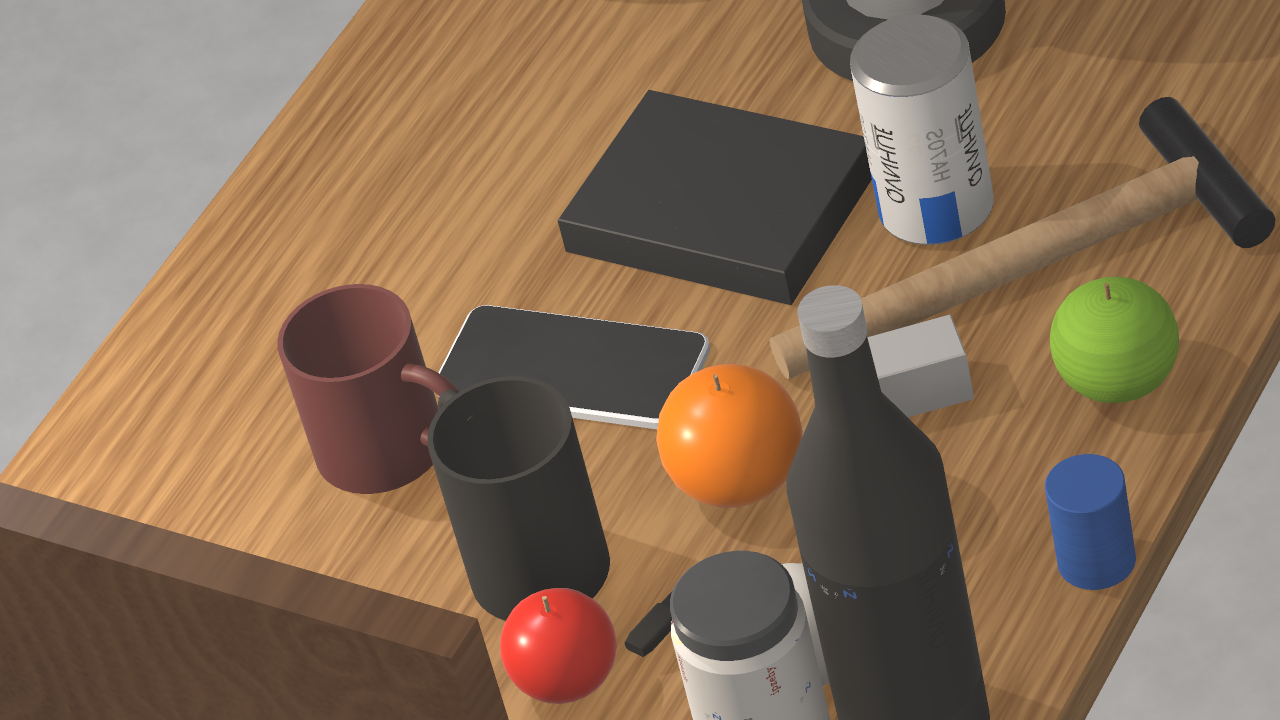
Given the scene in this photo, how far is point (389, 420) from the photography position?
7.668 feet

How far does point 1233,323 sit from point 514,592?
422mm

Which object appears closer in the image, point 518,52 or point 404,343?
point 404,343

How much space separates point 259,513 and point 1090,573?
1.540 feet

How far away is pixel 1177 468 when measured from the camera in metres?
2.279

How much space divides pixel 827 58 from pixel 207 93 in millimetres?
1556

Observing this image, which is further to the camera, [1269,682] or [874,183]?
[1269,682]

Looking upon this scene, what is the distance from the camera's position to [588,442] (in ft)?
7.776

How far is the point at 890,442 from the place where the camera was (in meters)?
2.021

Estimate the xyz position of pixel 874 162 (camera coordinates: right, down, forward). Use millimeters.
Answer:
(131, -110, 2403)

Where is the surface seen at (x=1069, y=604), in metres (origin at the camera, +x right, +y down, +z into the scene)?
(0.222, 0.126, 2.227)

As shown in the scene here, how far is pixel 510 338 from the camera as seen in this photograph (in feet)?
7.962

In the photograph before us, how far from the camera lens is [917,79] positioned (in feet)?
7.701

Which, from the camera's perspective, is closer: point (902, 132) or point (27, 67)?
point (902, 132)

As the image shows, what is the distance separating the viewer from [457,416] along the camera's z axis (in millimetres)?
2261

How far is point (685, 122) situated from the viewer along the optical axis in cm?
250.0

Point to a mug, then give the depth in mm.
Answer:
(361,387), 2314 mm

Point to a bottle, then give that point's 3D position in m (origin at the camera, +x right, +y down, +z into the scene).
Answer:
[878, 537], at (0.113, 0.084, 2.033)

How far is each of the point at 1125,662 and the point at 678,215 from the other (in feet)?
3.295
